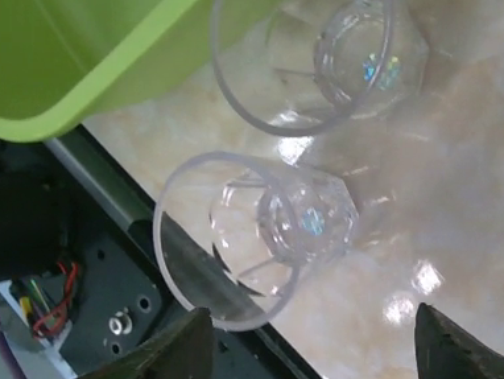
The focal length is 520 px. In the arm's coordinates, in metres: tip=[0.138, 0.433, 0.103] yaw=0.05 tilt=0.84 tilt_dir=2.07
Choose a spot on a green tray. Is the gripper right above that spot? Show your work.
Green tray: pixel (45, 25)
Where the gripper would land: (407, 268)
Gap right in the picture ≈ -0.196 m
Gap up in the picture ≈ 0.119 m
Picture right, in the arm's axes = (cos(yaw), sin(yaw)) = (cos(0.05), sin(0.05)) = (0.999, 0.050)
Picture up, in the arm's axes = (-sin(yaw), cos(yaw)) = (-0.050, 0.999)
Move = gap right * picture right + gap up * picture up = -0.196 * (0.999, 0.050) + 0.119 * (-0.050, 0.999) = (-0.202, 0.109) m
Target = tip + move = (0.138, 0.433) + (-0.202, 0.109) = (-0.064, 0.542) m
Length of the move = sqrt((-0.202)^2 + 0.109^2) = 0.230 m
Lined up (within 0.02 m)? 0.230 >= 0.02, so no
